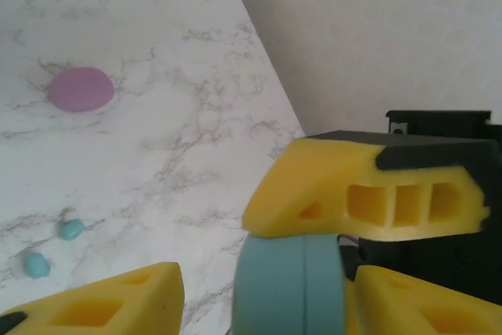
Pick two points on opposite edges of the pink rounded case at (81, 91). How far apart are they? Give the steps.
Real span ≈ 4.4 cm
Edges: (81, 67), (81, 111)
Apparent span = 111 - 67 = 44 px
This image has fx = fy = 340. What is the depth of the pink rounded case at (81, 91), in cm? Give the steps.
Depth = focal length * real span / apparent span = 340 * 4.4 / 44 = 34.0 cm
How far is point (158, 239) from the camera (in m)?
0.387
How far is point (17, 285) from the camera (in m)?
0.277
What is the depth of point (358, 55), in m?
0.650
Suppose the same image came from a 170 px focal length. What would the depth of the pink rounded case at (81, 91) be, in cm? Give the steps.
Depth = focal length * real span / apparent span = 170 * 4.4 / 44 = 17.0 cm
